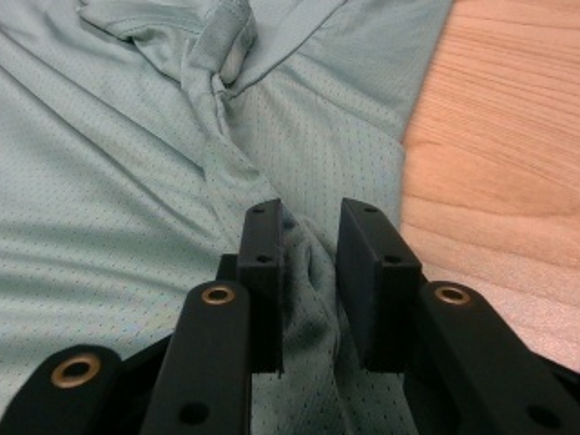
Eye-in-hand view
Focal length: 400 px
Q1. Work out how much farther the shirt near (309, 299) lies from the camera than the spot at (194, 318) does. (Unit: cm) Round it.
A1. 3 cm

Q2. What depth does the camera see the spot at (187, 185) at (cm)? Round it.
A2. 12 cm

Q3. Say whether the spot at (566, 251) sits closer to the lens than the spot at (269, 86) does. (Y/N)
A3. Y

Q4. What's the depth to the spot at (84, 240) (cm)? Round it.
A4. 11 cm

Q5. The spot at (566, 251) and the shirt near (309, 299): distance (cm)? Round it.
A5. 8 cm

Q6. How far apart are the spot at (202, 127) and the spot at (269, 86) in real space, point to point (cm)? Round it.
A6. 4 cm

